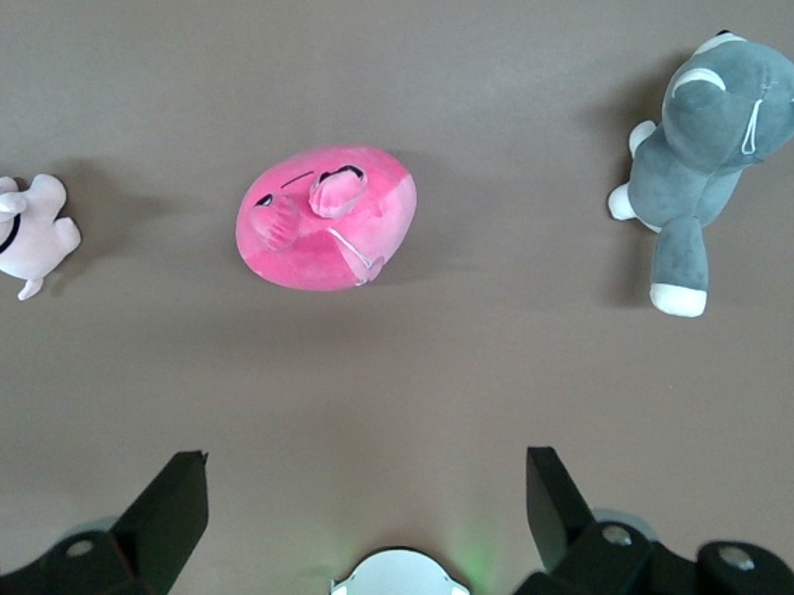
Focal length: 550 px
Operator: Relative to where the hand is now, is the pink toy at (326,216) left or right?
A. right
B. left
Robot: B.
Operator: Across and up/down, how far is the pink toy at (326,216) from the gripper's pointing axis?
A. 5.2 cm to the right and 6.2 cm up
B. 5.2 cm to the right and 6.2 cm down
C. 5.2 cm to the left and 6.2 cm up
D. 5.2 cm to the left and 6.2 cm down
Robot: C.
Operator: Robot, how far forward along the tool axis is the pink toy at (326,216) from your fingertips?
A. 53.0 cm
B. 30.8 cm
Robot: B.
